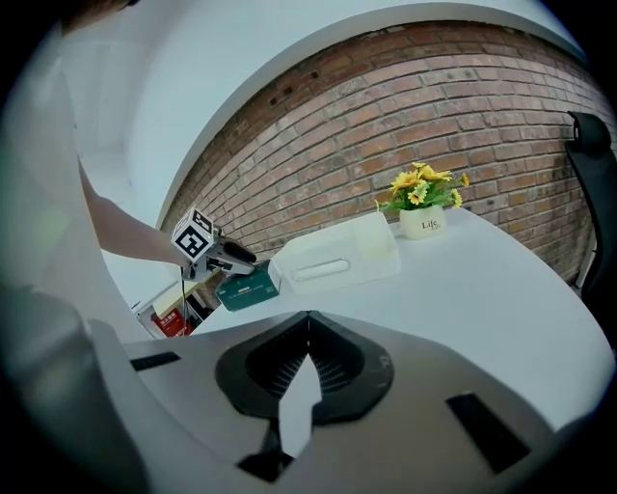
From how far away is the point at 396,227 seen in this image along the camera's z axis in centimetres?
44.6

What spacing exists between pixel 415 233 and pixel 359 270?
0.199 metres

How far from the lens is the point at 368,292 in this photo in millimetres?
250

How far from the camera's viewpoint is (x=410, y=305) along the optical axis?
18.6 cm

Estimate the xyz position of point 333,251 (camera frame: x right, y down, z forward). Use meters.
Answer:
(0.042, 0.012, 0.262)

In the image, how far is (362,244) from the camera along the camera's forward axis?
247 millimetres

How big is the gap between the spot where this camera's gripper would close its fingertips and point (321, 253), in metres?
0.169

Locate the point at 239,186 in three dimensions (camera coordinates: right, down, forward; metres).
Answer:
(-0.365, -0.302, 0.687)

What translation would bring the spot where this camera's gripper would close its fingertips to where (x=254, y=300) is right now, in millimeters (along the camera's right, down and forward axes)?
(-138, 91, 246)

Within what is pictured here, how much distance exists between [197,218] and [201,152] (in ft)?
2.349

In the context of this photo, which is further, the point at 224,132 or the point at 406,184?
the point at 224,132

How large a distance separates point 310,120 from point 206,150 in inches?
26.06

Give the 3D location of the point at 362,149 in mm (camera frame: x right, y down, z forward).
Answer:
(179, -323, 425)

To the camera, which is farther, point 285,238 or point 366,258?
point 285,238

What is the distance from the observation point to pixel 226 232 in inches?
34.91

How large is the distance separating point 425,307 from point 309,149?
57.8 centimetres

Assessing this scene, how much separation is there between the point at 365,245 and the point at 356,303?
4.07 inches

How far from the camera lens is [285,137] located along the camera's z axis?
0.499m

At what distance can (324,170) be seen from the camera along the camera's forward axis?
50.7cm

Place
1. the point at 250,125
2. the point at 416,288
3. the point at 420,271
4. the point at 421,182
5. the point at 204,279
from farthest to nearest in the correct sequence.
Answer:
the point at 250,125 → the point at 204,279 → the point at 421,182 → the point at 420,271 → the point at 416,288

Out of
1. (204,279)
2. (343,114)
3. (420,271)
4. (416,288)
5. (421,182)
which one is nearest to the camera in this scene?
(416,288)

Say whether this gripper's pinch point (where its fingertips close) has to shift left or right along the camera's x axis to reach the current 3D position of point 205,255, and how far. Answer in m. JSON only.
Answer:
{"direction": "left", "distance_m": 0.212}

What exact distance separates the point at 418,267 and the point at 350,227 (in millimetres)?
165

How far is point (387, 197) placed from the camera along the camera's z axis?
0.463 m

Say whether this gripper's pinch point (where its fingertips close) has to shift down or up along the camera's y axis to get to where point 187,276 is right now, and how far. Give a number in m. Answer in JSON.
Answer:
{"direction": "down", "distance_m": 0.024}

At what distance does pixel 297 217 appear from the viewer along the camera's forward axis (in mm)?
637

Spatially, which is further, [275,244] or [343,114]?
[275,244]
